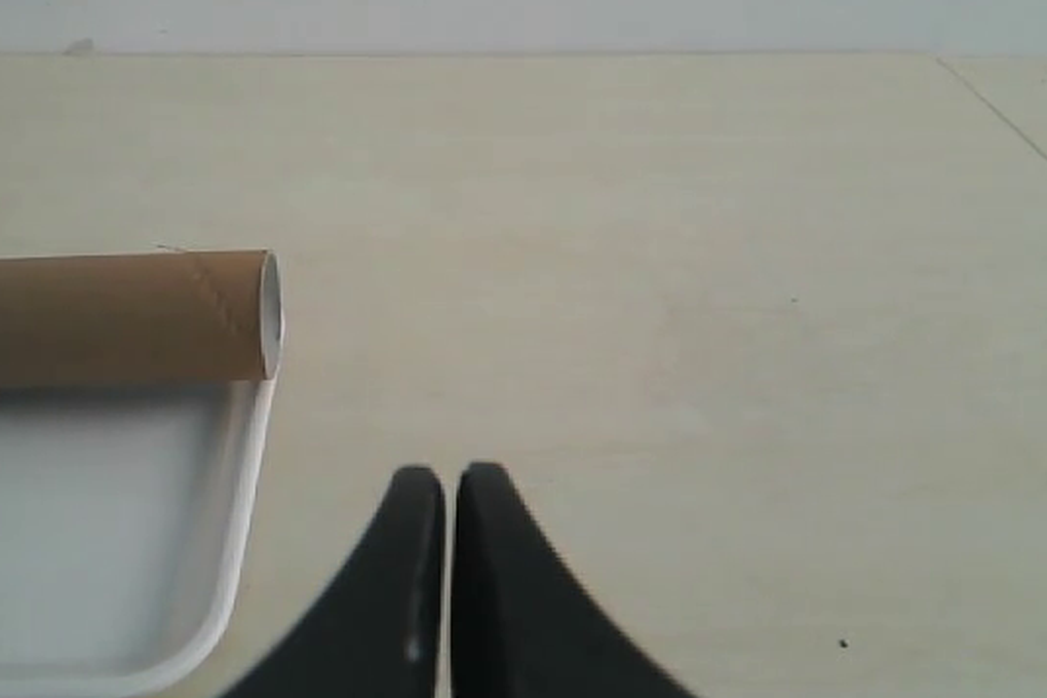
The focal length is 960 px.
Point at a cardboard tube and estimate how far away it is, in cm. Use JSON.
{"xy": [182, 316], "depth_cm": 34.6}
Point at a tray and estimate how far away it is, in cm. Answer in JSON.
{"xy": [43, 542], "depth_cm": 32.9}
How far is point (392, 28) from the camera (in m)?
0.649
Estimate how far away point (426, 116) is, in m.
0.594
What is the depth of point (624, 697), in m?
0.070
